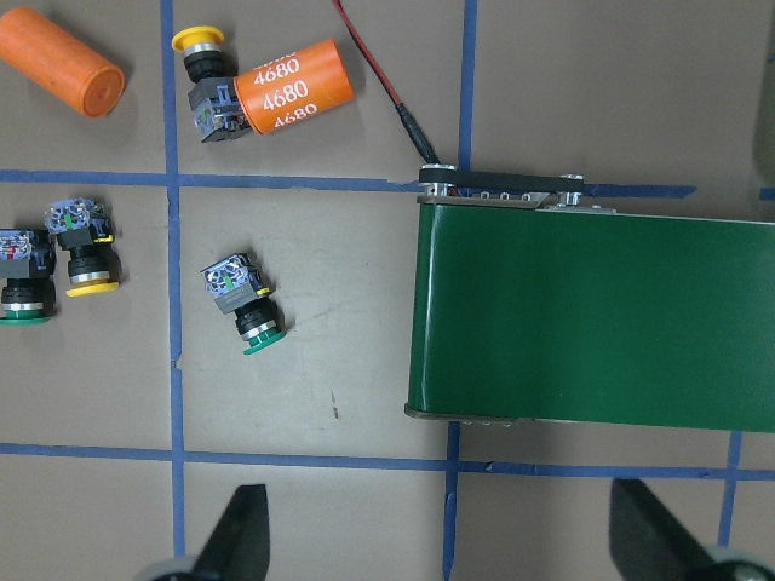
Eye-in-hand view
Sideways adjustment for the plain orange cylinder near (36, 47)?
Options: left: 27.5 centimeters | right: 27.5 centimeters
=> left: 27.5 centimeters
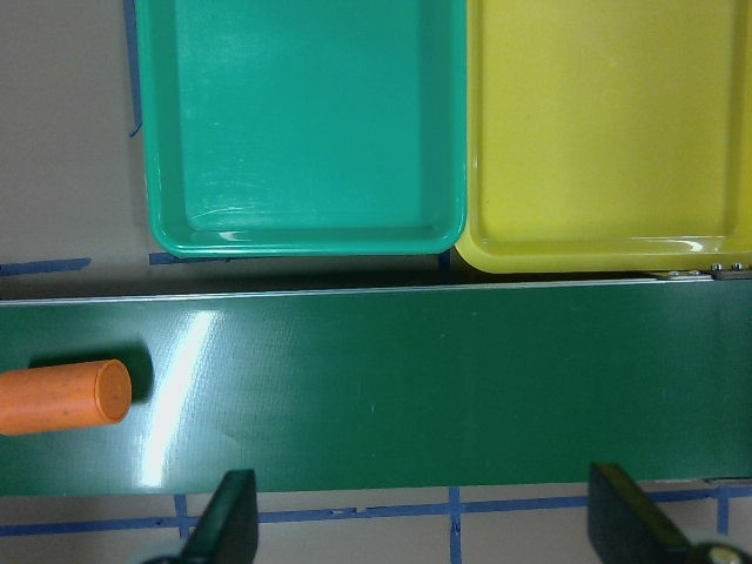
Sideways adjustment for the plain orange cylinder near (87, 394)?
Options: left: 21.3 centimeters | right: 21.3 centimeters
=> left: 21.3 centimeters
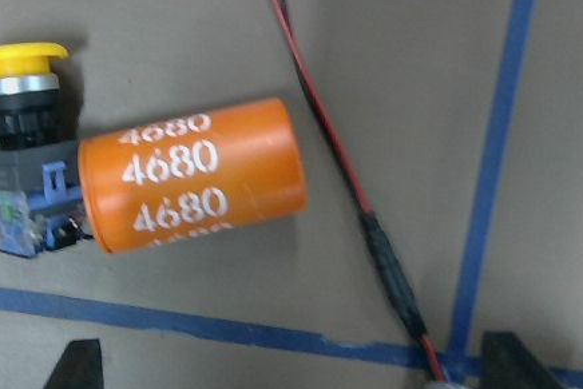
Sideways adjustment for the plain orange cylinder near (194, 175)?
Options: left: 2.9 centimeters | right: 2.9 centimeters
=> left: 2.9 centimeters
